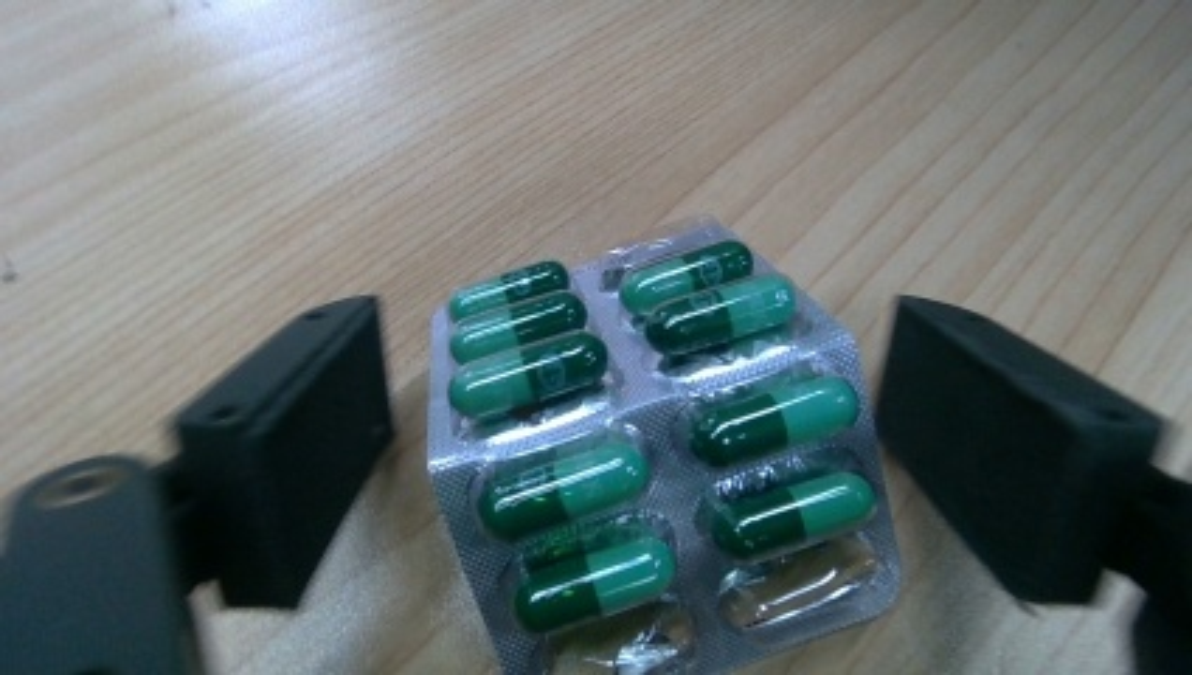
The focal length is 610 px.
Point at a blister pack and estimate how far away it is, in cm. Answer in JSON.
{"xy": [656, 468], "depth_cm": 7.8}
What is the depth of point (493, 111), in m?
0.136
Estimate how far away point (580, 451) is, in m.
0.076
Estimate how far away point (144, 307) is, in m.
0.116
